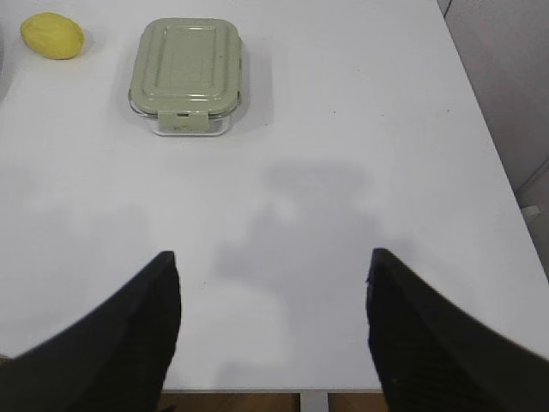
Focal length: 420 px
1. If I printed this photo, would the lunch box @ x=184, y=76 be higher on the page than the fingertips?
yes
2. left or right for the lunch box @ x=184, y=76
left
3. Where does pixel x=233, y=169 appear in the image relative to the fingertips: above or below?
above
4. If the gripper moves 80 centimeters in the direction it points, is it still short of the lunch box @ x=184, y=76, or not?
no
